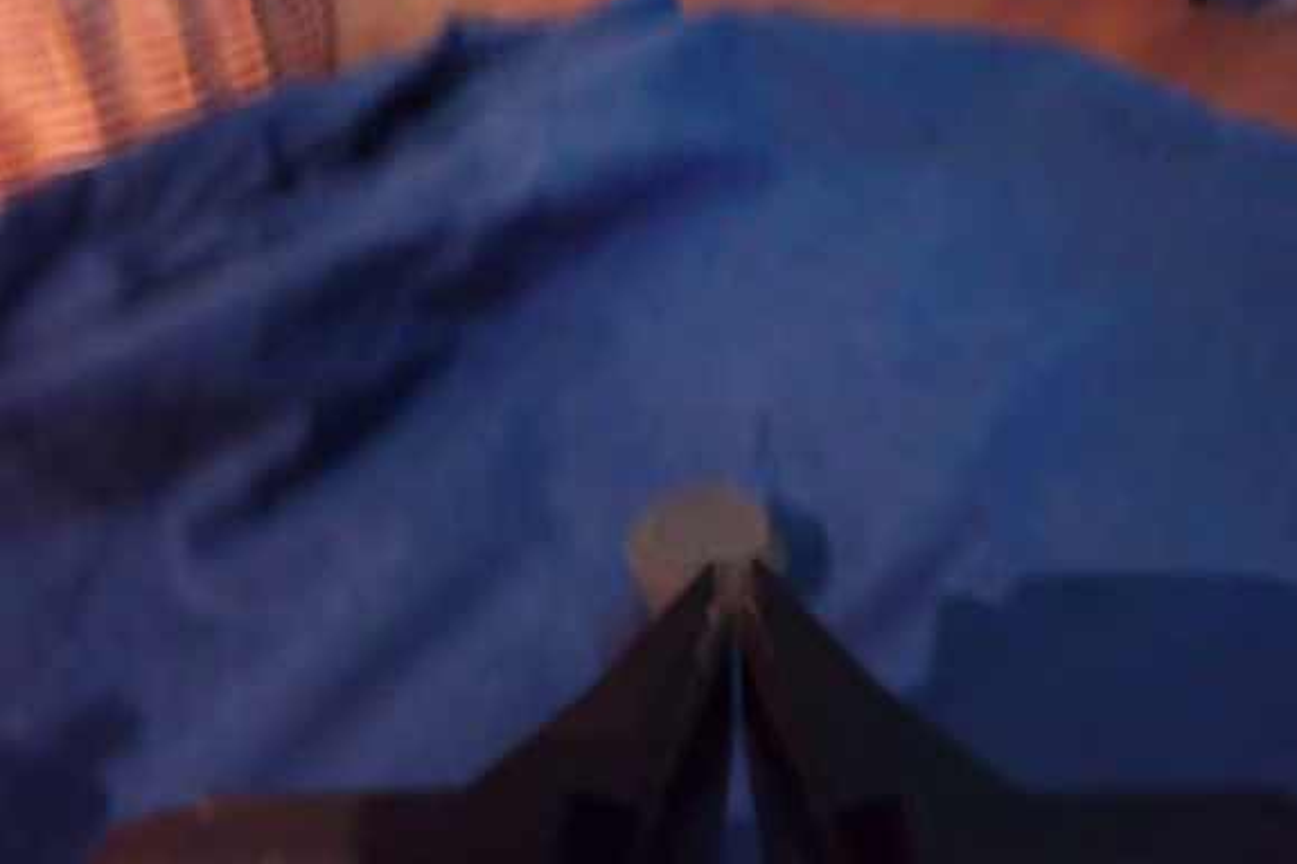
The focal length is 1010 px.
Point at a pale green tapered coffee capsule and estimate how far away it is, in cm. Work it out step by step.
Location: (695, 529)
Edges: (630, 565), (764, 519)
Size in pixels = √((764 − 630)² + (565 − 519)²) = 142 px
Real size ≈ 3.3 cm
Distance from the camera = focal length × real size / size in pixels = 1010 × 3.3 / 142 = 23.5 cm
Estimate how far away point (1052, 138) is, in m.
0.416
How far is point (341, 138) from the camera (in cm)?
40.3
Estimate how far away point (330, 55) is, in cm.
44.9
